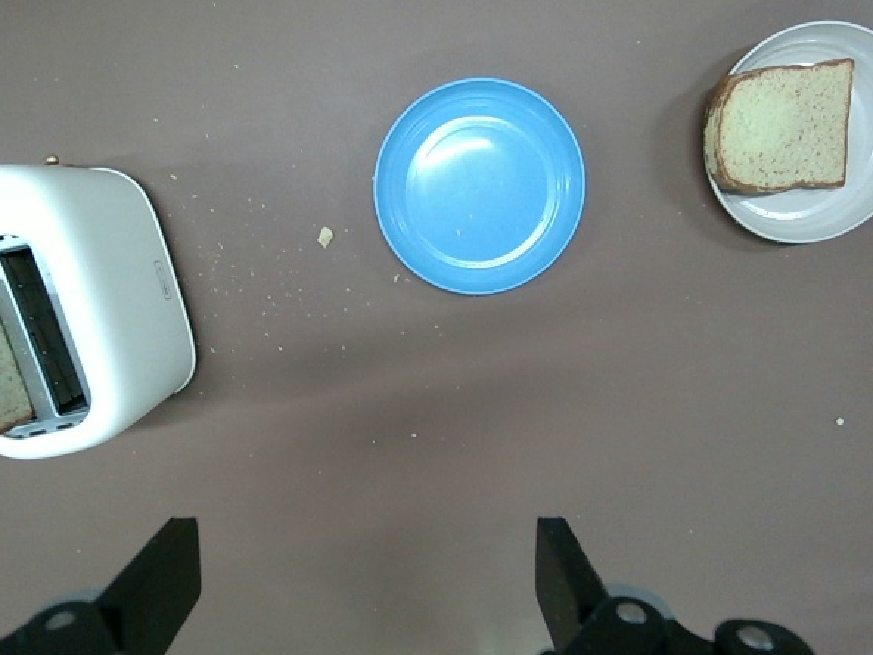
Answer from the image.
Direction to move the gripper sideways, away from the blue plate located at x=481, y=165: left.
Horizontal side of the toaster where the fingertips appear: right
